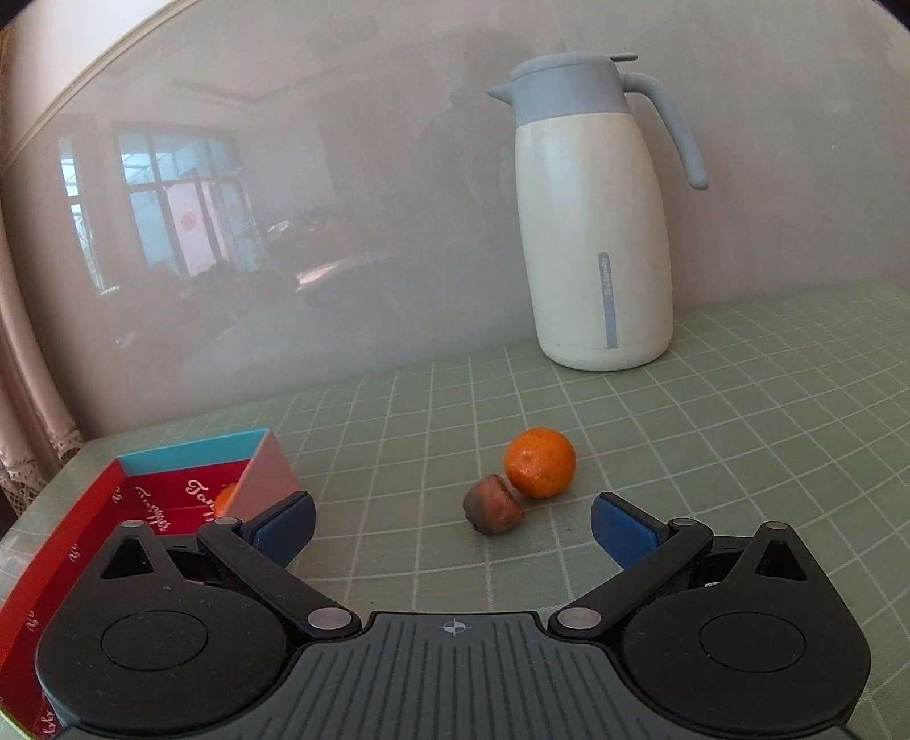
For a two-finger grasp, how wide is the small orange at (538,461)?

About 3.9 centimeters

Which is closer: the box, the brown fruit at (491,507)?

The brown fruit

Would you say the brown fruit at (491,507) is wider than 1.1 centimeters?

Yes

Judging from the image, how far is the small orange at (538,461) from the brown fruit at (491,507)?

About 3.5 centimeters

